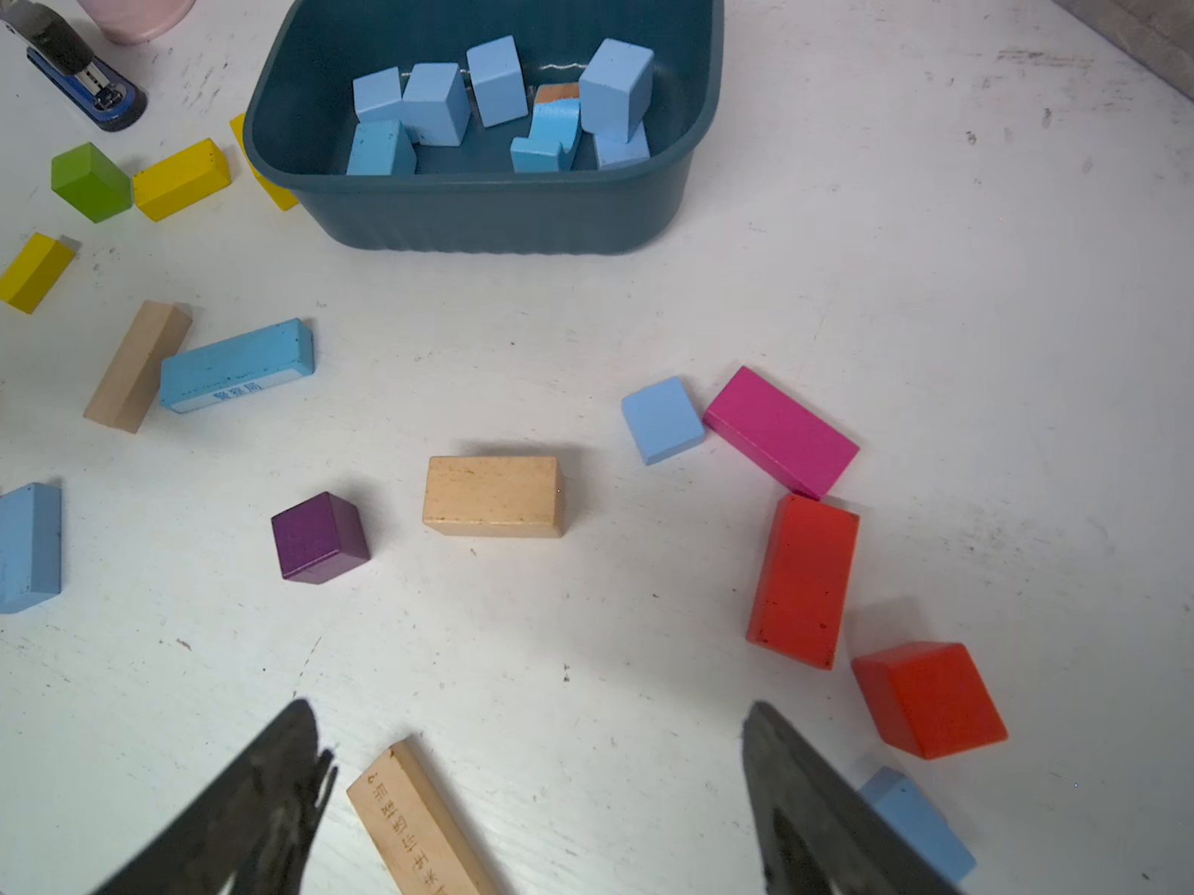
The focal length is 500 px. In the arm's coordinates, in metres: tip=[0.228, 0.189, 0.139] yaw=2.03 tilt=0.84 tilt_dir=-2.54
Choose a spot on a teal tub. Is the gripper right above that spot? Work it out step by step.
Teal tub: at (479, 217)
Going straight down, the gripper lands at: (583, 687)
Offset right in the image: about -0.045 m
Offset up in the image: about 0.210 m
Image right, in the arm's axes = (cos(yaw), sin(yaw)) = (cos(2.03), sin(2.03)) = (-0.443, 0.896)
Image up, in the arm's axes = (-sin(yaw), cos(yaw)) = (-0.896, -0.443)
Move = offset right * image right + offset up * image up = -0.045 * (-0.443, 0.896) + 0.210 * (-0.896, -0.443) = (-0.168, -0.133) m
New position = tip + move = (0.228, 0.189) + (-0.168, -0.133) = (0.060, 0.056) m
Length of the move = sqrt((-0.168)^2 + (-0.133)^2) = 0.214 m
Lined up (within 0.02 m)? 0.214 >= 0.02, so no
